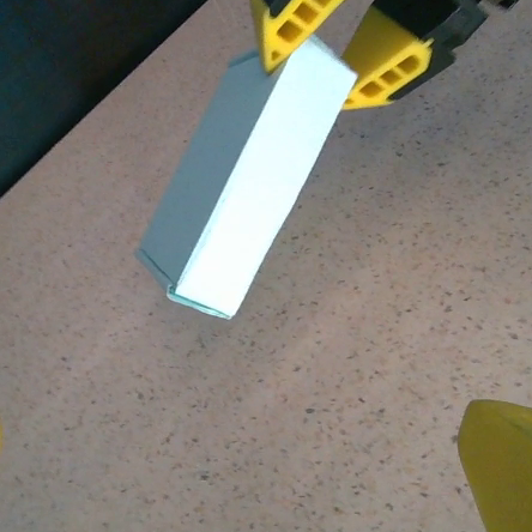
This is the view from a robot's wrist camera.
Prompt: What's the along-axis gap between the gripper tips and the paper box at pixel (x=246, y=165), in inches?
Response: 6.3 inches

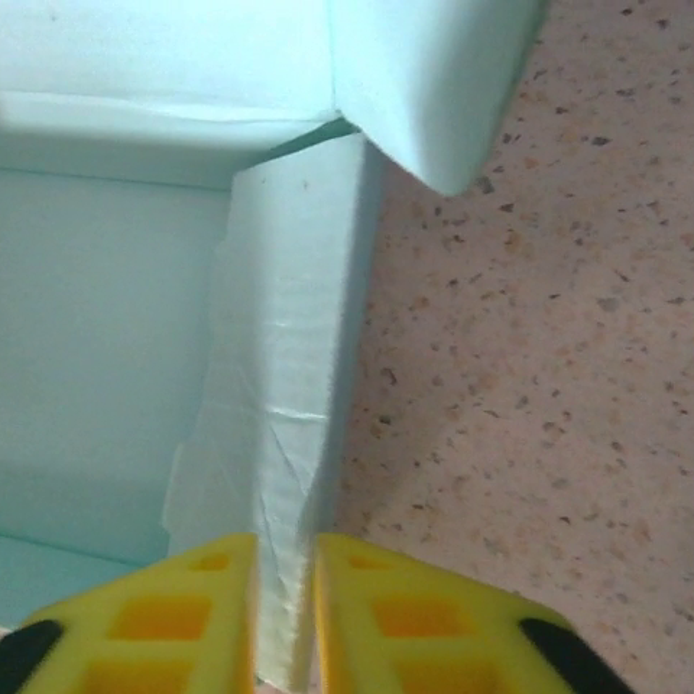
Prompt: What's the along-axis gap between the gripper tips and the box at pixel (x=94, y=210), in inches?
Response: 3.4 inches

